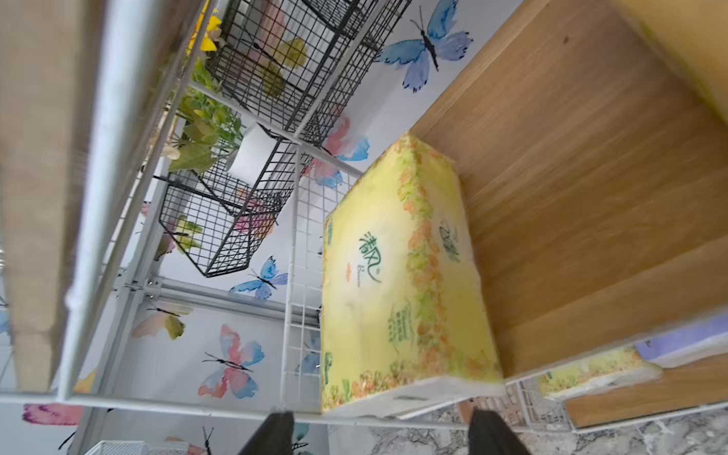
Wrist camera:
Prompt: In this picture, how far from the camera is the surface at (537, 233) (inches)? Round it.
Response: Approximately 6in.

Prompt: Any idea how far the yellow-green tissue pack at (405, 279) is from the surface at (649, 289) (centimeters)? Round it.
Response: About 9cm.

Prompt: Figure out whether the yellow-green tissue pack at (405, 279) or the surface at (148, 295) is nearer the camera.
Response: The yellow-green tissue pack at (405, 279) is closest.

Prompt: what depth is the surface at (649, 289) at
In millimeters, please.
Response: That's 119mm.

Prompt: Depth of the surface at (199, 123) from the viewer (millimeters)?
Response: It's about 373mm away.

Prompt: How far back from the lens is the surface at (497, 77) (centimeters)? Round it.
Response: Depth: 22cm.

